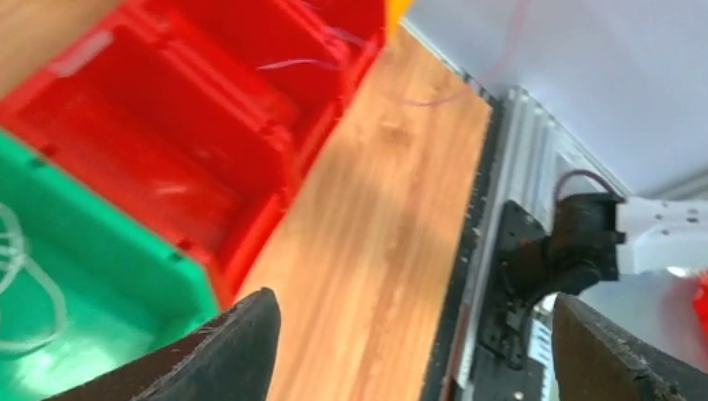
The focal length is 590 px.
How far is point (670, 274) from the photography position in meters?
0.885

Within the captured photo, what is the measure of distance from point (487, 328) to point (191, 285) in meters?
0.340

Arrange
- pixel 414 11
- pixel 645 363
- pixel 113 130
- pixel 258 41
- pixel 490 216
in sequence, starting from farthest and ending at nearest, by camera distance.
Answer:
1. pixel 414 11
2. pixel 490 216
3. pixel 258 41
4. pixel 113 130
5. pixel 645 363

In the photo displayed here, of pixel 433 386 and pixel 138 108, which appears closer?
pixel 138 108

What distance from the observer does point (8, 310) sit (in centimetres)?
37.3

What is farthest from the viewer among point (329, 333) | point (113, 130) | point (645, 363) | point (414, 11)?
point (414, 11)

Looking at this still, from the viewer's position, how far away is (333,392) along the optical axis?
47.7 centimetres

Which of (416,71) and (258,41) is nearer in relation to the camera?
(258,41)

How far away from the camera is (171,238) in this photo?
1.208 ft

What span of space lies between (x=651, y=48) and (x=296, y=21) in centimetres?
48.7

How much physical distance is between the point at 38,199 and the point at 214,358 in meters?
0.297

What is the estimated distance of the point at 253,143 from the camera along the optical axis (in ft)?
1.464

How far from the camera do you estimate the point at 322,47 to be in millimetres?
516

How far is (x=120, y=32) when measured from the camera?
41.0 cm

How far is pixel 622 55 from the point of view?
75.1cm

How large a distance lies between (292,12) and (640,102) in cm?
53.4

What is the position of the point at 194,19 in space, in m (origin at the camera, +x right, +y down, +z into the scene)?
(-0.135, -0.155, 0.534)

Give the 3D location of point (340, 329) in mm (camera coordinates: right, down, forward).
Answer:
(-11, 111, 506)

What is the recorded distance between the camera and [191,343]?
0.354 feet

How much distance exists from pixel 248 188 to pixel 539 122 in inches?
19.81

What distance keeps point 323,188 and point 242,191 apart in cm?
9.1

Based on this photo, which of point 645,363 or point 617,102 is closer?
point 645,363

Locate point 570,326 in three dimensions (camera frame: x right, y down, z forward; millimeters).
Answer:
(48, 28, 125)
